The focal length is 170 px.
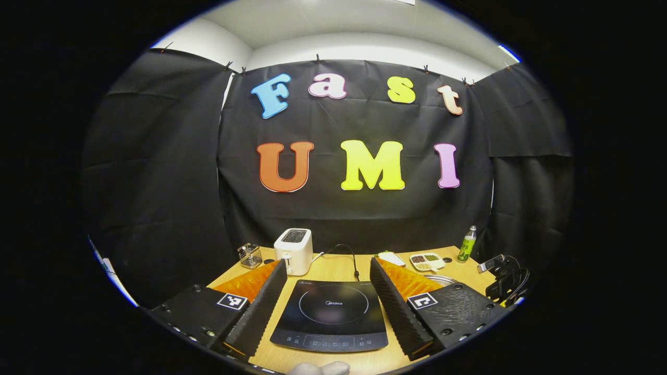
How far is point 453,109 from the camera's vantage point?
2.470 ft

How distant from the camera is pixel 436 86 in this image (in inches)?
29.54

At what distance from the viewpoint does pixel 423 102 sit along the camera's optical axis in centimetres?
76.8

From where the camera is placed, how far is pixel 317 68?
771mm

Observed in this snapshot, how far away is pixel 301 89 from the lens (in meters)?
0.783

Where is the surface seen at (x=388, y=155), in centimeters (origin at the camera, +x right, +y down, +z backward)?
(28.7, -20.0, -79.9)

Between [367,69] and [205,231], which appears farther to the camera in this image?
[367,69]

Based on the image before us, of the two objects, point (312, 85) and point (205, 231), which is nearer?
point (205, 231)

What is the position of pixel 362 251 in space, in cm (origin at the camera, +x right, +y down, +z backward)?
(16.1, 37.1, -82.1)

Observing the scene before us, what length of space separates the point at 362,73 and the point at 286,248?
1.131 metres

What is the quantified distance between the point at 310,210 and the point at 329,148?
0.364m

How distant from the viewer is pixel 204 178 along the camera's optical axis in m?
0.669

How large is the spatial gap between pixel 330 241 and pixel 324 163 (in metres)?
0.456

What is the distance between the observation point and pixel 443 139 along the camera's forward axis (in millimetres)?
777

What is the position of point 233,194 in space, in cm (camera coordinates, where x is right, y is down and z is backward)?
(-54.9, 2.3, -80.6)

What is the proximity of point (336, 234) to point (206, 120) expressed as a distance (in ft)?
3.265

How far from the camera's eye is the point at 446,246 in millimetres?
797

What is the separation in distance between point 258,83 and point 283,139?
527 millimetres

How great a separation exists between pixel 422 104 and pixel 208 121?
4.041 feet

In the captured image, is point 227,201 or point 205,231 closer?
point 205,231

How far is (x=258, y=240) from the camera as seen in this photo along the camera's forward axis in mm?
839
